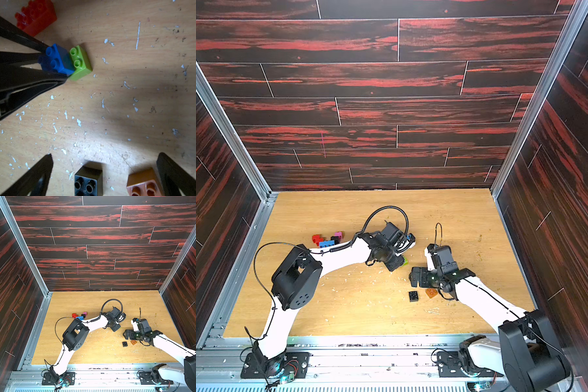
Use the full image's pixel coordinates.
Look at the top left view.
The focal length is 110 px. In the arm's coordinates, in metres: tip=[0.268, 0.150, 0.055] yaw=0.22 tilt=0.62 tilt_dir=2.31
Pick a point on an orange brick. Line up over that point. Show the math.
Orange brick: at (143, 184)
Going straight down, the gripper lands at: (114, 141)
Error right in the image ≈ 0.033 m
Error up in the image ≈ -0.032 m
Image right, in the arm's axes = (cos(yaw), sin(yaw)) = (cos(0.22), sin(0.22)) = (0.976, 0.218)
Image up, in the arm's axes = (-sin(yaw), cos(yaw)) = (-0.218, 0.976)
Move = error right × image right + error up × image up = 0.033 × (0.976, 0.218) + (-0.032) × (-0.218, 0.976) = (0.039, -0.024) m
New position = tip + move = (0.268, 0.150) + (0.039, -0.024) = (0.307, 0.126) m
Distance to move = √(0.039² + (-0.024)²) = 0.046 m
Lined up before the move (within 0.02 m)? 0.046 ≥ 0.02, so no
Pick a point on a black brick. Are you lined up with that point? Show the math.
Black brick: at (88, 181)
Going straight down, the gripper lands at: (114, 141)
Error right in the image ≈ -0.029 m
Error up in the image ≈ -0.043 m
Image right, in the arm's axes = (cos(yaw), sin(yaw)) = (cos(0.22), sin(0.22)) = (0.976, 0.218)
Image up, in the arm's axes = (-sin(yaw), cos(yaw)) = (-0.218, 0.976)
Move = error right × image right + error up × image up = -0.029 × (0.976, 0.218) + (-0.043) × (-0.218, 0.976) = (-0.019, -0.048) m
New position = tip + move = (0.268, 0.150) + (-0.019, -0.048) = (0.249, 0.102) m
Distance to move = √((-0.019)² + (-0.048)²) = 0.052 m
Lined up (within 0.02 m)? 0.052 ≥ 0.02, so no
